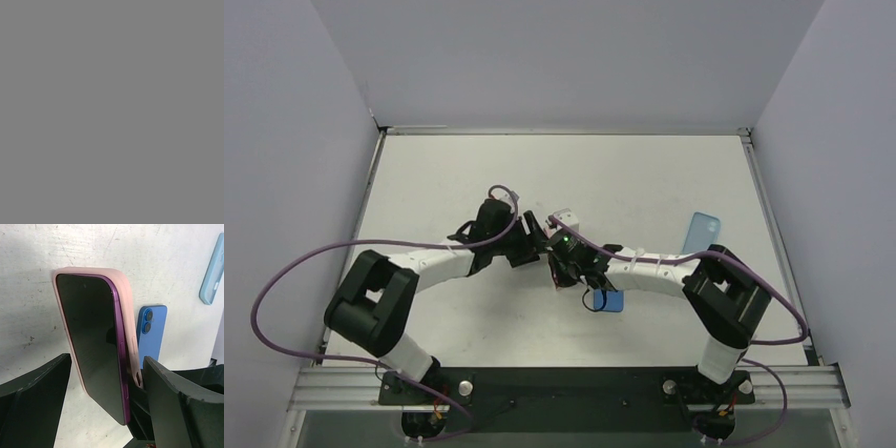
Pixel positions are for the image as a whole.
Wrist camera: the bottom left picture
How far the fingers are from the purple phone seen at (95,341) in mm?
~17 mm.
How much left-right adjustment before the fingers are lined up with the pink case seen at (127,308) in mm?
15 mm right.
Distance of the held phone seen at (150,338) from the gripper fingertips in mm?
~160 mm.
